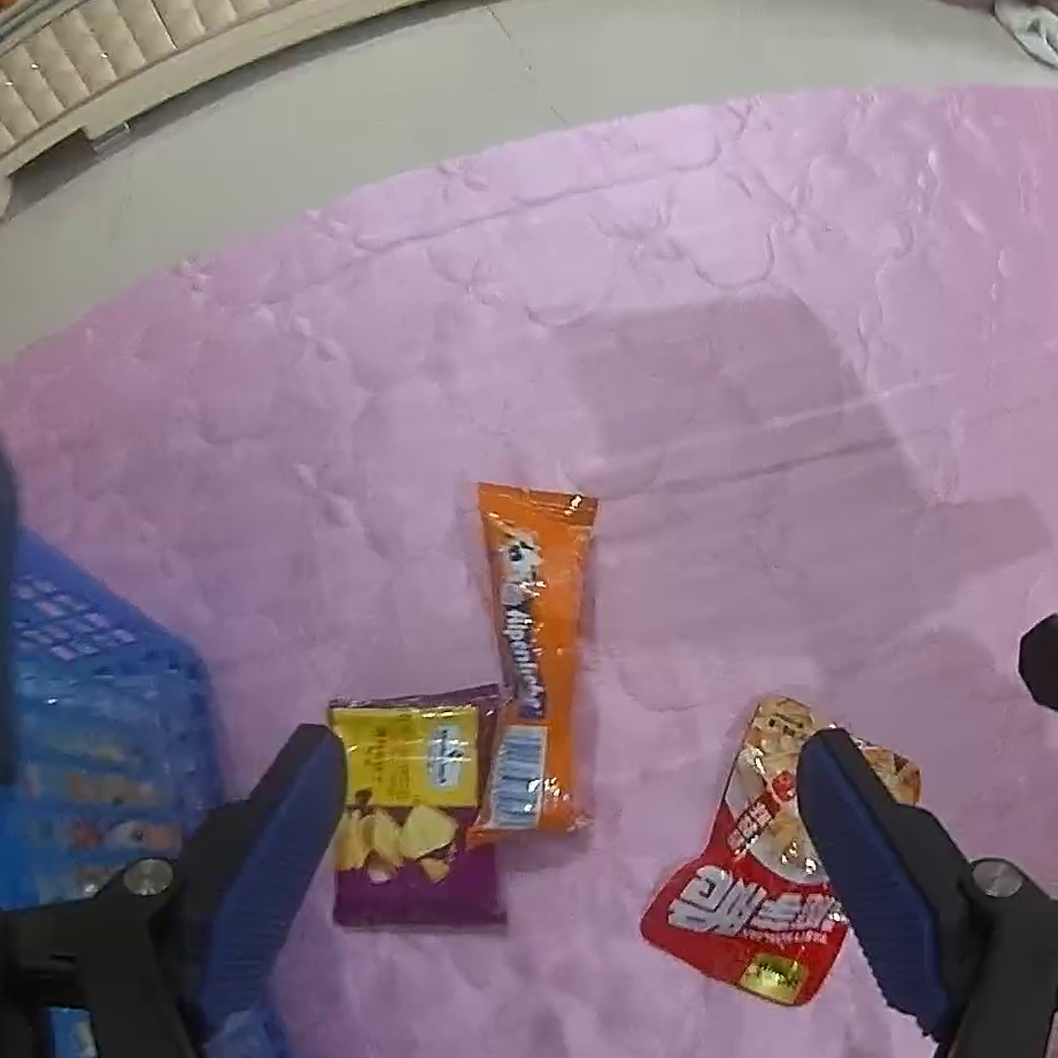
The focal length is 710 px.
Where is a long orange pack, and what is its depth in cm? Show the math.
Location: (538, 537)
Edges: (532, 829), (537, 492)
Span in the image = √((537 − 532)² + (829 − 492)²) = 337 px
Actual span ≈ 9.9 cm
Distance from the camera = focal length × actual span ÷ span in the image = 710 × 9.9 ÷ 337 = 20.9 cm
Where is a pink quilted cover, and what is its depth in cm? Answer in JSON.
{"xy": [895, 381], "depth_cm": 24.1}
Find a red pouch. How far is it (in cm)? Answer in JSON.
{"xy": [755, 916], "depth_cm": 18.3}
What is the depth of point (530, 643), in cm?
19.6
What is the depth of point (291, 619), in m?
0.228
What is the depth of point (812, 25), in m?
1.014
